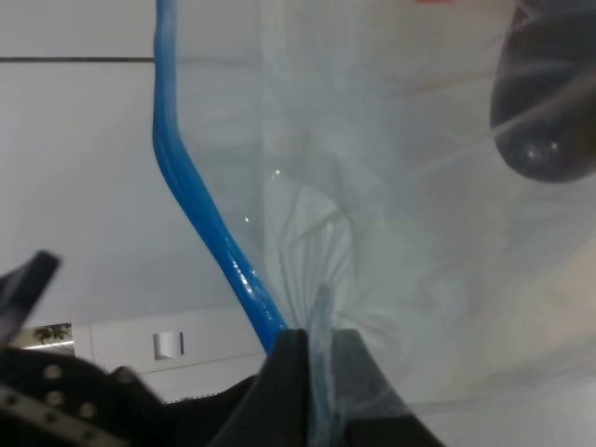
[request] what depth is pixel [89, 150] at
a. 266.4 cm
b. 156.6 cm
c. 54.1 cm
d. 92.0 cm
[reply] c. 54.1 cm
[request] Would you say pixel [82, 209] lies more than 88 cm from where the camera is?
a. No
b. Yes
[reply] a. No
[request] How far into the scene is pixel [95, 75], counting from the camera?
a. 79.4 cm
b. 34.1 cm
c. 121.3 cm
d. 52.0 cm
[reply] d. 52.0 cm
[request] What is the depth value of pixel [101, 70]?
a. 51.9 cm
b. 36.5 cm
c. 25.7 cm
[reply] a. 51.9 cm
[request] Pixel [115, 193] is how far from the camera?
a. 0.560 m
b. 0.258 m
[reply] a. 0.560 m
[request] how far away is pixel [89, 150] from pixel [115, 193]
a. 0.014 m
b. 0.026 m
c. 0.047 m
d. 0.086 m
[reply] c. 0.047 m
